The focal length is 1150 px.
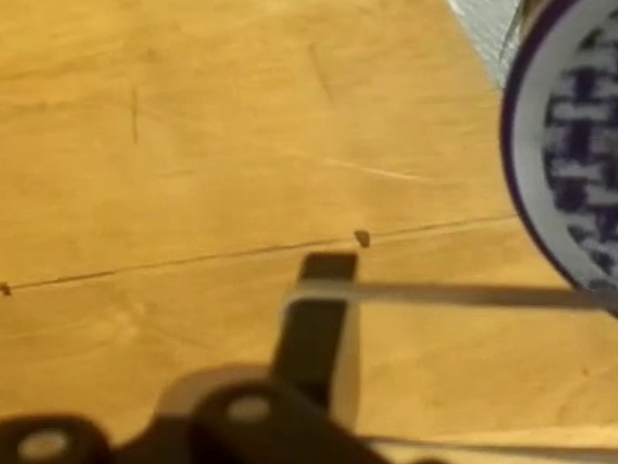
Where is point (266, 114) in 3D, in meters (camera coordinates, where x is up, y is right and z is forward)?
(0.034, -0.012, 0.335)

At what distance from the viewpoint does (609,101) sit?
14.7cm

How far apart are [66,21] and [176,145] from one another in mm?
48

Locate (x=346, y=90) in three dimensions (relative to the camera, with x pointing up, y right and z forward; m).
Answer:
(0.040, 0.011, 0.321)

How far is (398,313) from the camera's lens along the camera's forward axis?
365mm

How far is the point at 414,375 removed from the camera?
37.7 centimetres

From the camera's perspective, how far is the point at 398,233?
0.344m

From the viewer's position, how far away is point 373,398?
389 millimetres

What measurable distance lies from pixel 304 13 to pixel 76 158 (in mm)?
98

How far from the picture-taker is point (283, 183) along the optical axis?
0.348m

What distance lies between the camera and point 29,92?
0.359 metres

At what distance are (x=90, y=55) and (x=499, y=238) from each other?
13.1cm

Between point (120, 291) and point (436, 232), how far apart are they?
116mm

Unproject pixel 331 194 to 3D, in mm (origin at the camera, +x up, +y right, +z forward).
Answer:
(11, 7, 344)

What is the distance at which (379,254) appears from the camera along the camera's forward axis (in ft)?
1.151

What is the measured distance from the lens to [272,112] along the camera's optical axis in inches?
13.16
